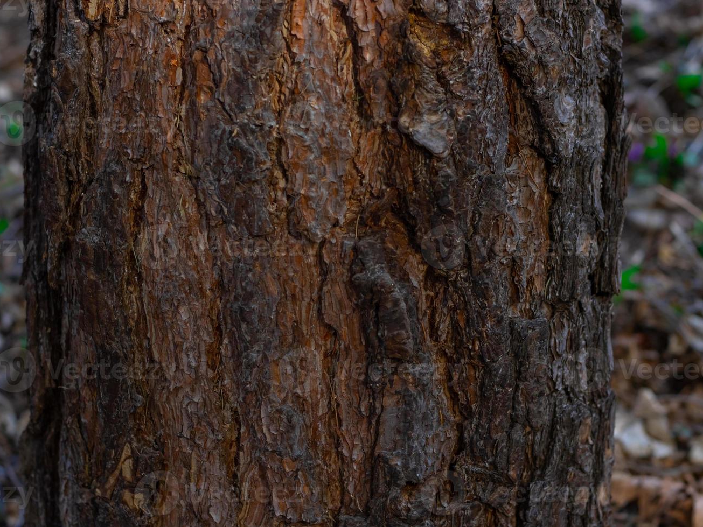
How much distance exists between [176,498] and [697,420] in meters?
1.93

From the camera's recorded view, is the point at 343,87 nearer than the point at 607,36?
Yes

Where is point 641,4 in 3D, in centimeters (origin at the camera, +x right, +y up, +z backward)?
(185, 166, -420)

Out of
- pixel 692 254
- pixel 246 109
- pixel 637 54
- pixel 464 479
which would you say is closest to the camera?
pixel 246 109

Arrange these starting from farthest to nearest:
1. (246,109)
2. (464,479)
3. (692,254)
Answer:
(692,254), (464,479), (246,109)

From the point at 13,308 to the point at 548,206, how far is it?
2.60m

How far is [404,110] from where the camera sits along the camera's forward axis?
3.16ft

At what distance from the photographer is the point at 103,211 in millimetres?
1046

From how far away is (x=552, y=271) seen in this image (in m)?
1.12

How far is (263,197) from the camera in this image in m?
0.97

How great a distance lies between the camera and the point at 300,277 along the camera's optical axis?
3.29 feet

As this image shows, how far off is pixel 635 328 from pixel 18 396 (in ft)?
8.03

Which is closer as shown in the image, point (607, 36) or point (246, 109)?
point (246, 109)

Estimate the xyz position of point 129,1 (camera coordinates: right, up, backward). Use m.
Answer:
(-0.34, 0.40, -0.98)

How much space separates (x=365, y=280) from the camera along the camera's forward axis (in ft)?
3.30

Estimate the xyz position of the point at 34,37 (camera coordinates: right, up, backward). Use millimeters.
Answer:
(-568, 405, -1155)

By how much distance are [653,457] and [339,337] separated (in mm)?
1629

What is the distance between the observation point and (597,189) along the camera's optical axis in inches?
45.9

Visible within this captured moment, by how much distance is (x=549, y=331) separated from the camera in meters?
1.14

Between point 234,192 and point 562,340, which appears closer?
point 234,192

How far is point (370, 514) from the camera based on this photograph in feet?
3.58

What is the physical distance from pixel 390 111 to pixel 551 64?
0.93ft

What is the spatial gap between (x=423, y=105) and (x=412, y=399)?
46cm
